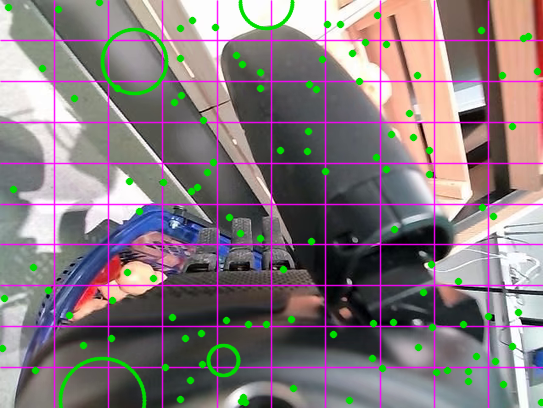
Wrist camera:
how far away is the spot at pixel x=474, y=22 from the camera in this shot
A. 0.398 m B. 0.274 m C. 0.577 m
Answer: A
